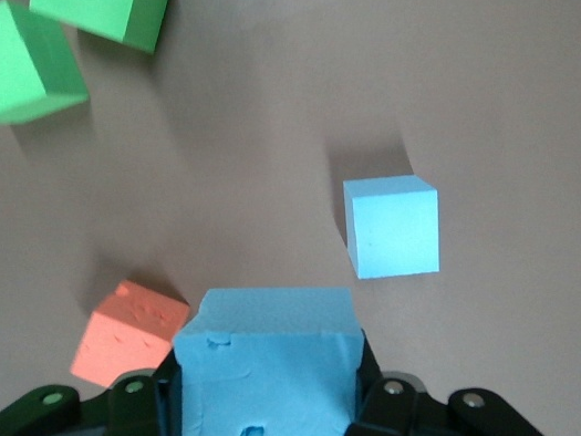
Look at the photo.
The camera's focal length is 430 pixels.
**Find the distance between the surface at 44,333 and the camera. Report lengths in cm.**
Looks like 39.6 cm.

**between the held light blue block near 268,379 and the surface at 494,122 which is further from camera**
I'd go with the surface at 494,122.

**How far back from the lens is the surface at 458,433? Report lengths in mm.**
The depth is 104 mm.

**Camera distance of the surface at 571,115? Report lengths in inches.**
Depth: 13.3 in.

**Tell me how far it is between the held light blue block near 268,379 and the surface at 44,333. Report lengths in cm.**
Roughly 35.2 cm in a straight line.

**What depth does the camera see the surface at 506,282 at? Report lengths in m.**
Close to 0.379 m.

